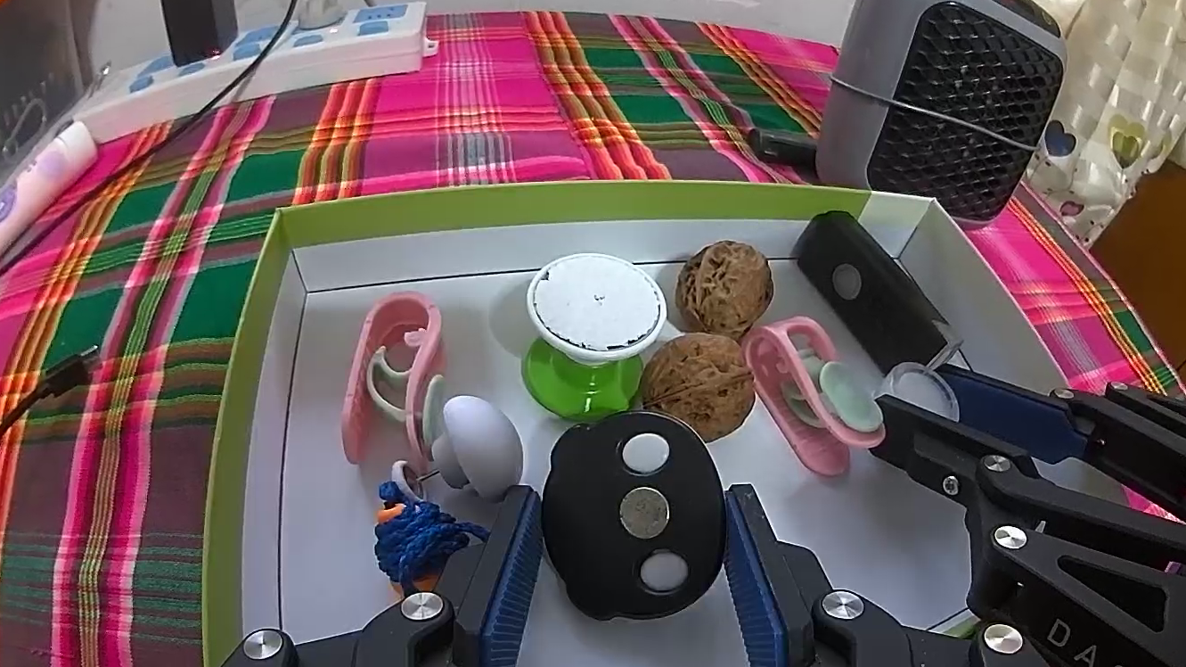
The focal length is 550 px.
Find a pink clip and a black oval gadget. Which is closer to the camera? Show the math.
Pink clip: at (771, 356), depth: about 15.9 cm
Black oval gadget: at (632, 505), depth: about 11.3 cm
Compare the depths: 11.3 < 15.9
Answer: black oval gadget
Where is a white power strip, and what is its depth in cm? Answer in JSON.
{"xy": [374, 42], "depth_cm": 24.8}
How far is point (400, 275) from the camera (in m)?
0.16
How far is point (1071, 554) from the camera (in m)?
0.07
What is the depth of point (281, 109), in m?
0.23
